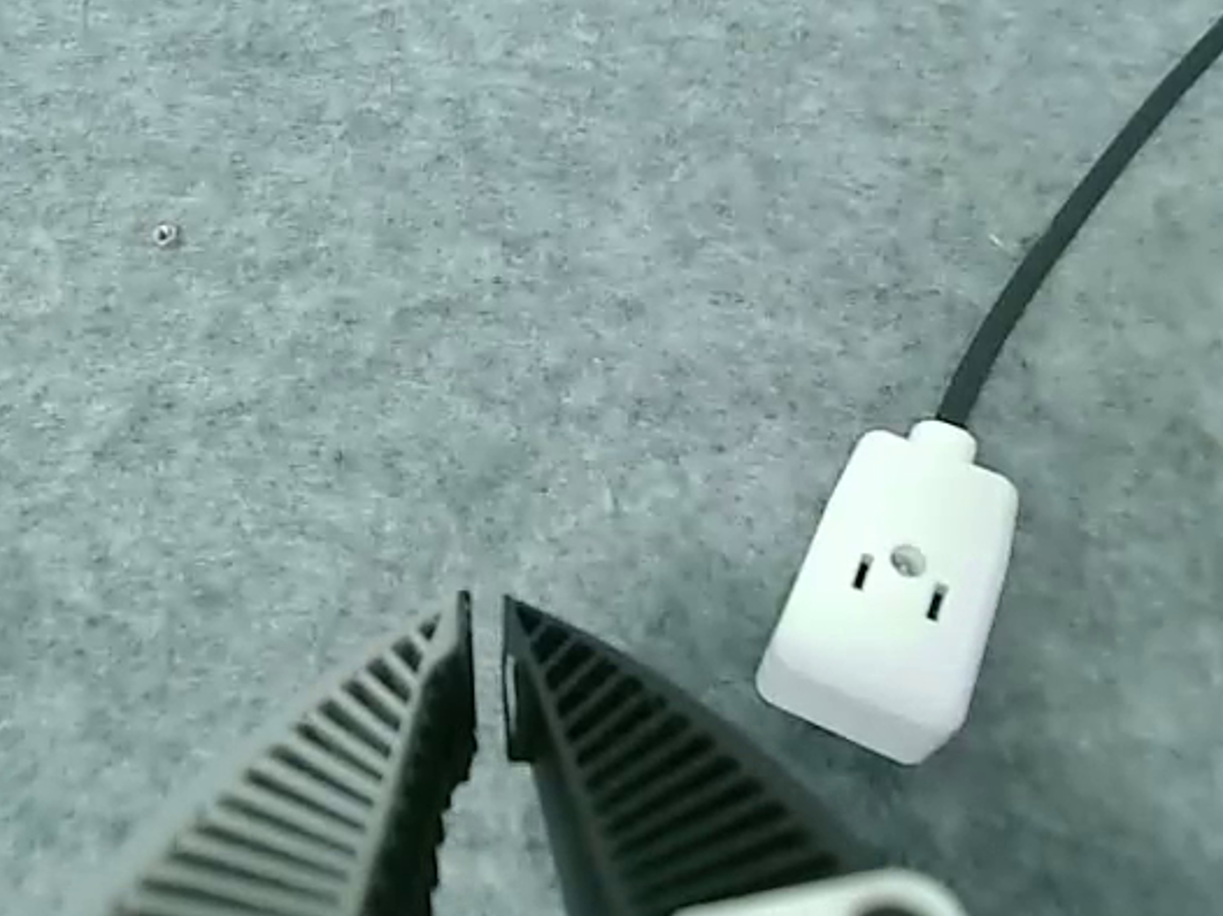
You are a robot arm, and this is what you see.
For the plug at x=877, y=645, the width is 2.9 cm.
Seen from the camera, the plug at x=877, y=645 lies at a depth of 15.8 cm.
